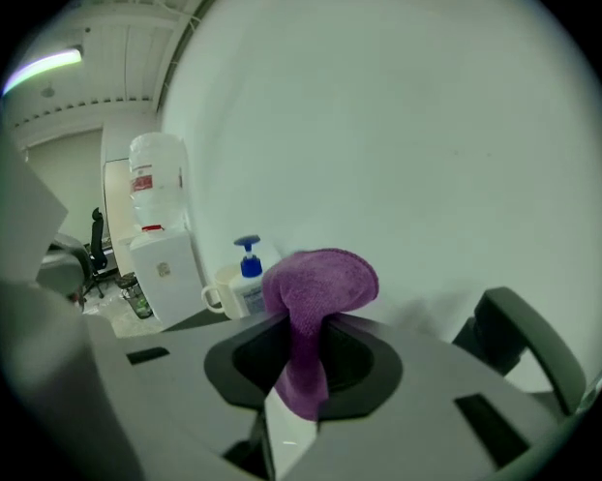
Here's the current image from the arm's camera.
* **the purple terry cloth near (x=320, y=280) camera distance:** 9.2 cm
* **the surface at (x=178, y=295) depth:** 58.8 cm
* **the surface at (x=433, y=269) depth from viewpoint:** 10.7 cm
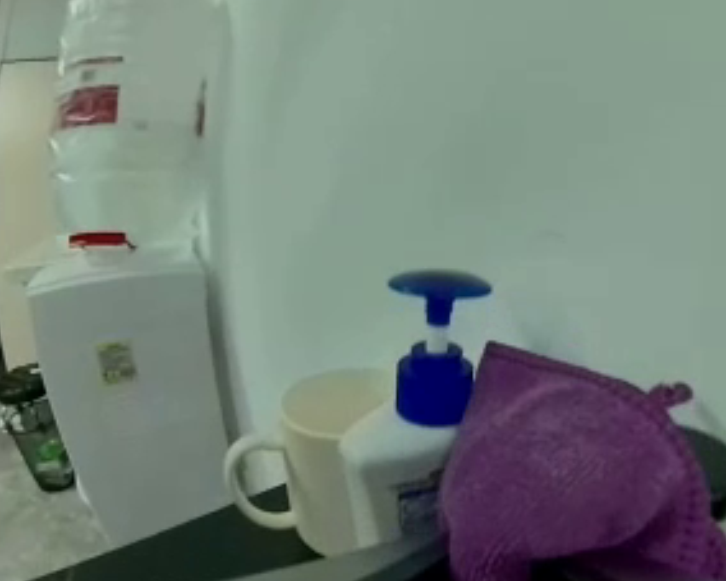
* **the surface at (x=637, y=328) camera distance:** 11.5 cm
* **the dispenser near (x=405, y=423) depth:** 14.1 cm
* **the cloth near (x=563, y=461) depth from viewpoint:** 7.7 cm
